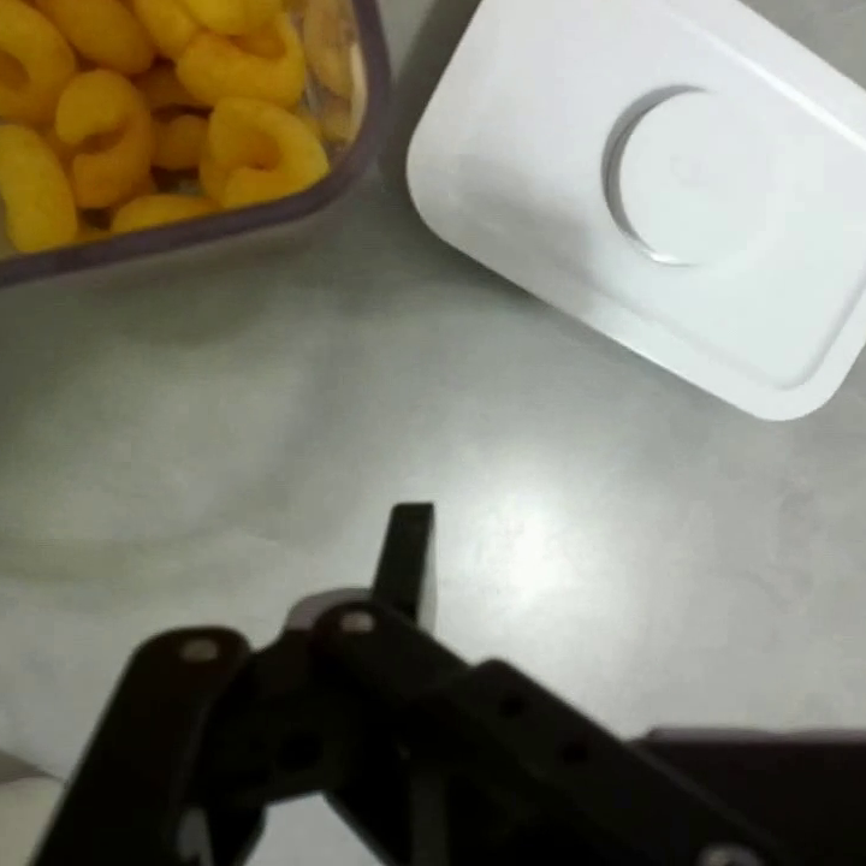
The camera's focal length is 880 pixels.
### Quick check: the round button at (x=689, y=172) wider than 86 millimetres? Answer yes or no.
no

